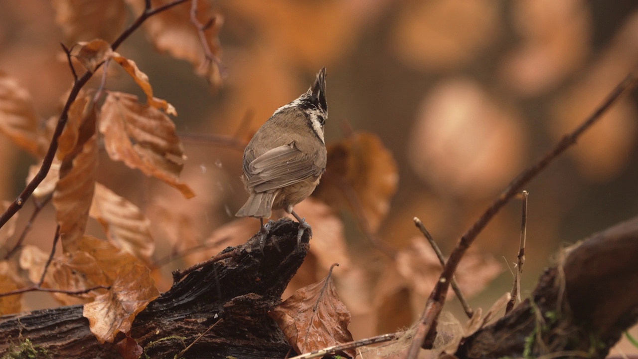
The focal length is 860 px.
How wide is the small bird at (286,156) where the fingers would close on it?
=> About 5.3 centimeters.
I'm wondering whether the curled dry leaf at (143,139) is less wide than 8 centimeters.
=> Yes.
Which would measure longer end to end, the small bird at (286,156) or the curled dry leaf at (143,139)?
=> The small bird.
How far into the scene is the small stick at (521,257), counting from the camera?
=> About 46.9 centimeters.
